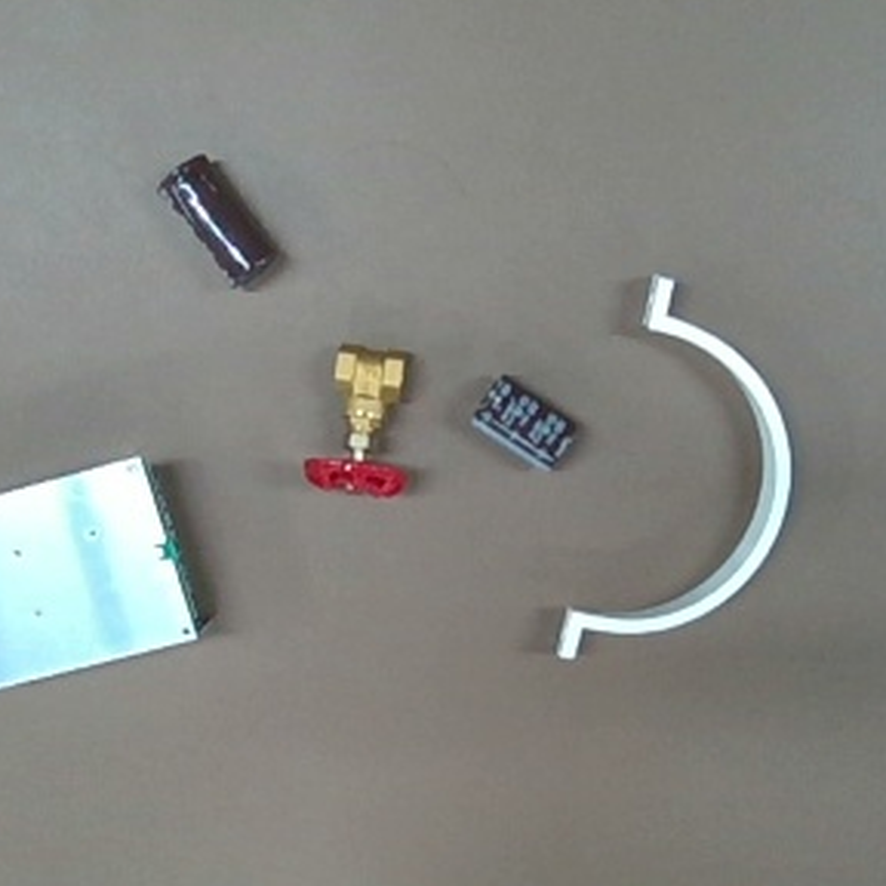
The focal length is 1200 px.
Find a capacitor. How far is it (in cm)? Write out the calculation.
Location: (219, 223)
Endpoints: (178, 165), (266, 275)
Span in pixels = sqrt((266 - 178)^2 + (275 - 165)^2) = 141 px
Actual span: about 6.8 cm
Depth = focal length * actual span / span in pixels = 1200 * 6.8 / 141 = 57.9 cm
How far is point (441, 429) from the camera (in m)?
0.621
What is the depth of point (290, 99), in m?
0.590
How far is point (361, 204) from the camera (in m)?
0.599
